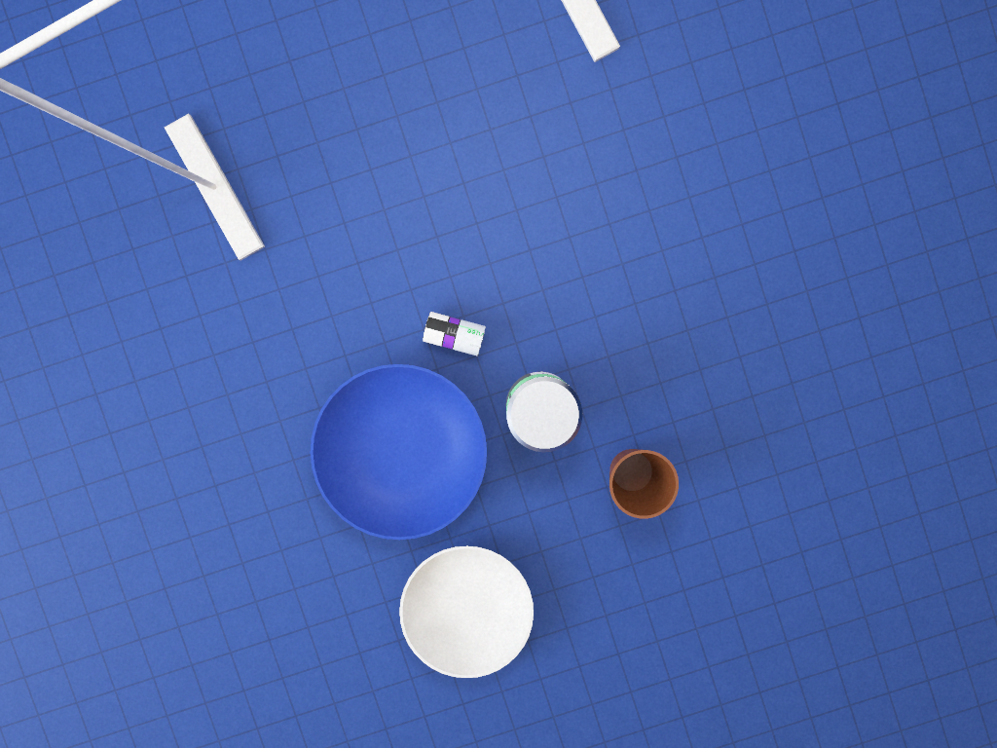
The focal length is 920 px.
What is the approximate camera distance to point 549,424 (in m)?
0.90

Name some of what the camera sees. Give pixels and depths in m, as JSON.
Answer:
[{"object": "bowl", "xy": [398, 452], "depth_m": 1.004}, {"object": "can", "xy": [543, 412], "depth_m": 0.896}]

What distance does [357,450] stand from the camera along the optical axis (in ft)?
3.29

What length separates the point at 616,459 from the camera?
3.161 ft

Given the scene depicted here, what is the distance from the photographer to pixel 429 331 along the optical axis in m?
0.97

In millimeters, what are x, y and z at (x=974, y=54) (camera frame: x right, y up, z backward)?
(508, 341, -985)

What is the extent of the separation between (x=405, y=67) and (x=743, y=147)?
372 mm

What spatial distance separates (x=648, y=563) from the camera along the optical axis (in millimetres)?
1015

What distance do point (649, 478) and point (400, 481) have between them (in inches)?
10.70

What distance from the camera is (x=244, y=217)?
0.98m

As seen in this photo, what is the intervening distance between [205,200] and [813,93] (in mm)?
659

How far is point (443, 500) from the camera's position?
0.99m

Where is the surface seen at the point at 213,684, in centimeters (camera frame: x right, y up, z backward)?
(-31.6, -34.4, -102.3)

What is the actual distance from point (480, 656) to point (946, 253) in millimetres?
667

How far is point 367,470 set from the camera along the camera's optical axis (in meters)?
1.00
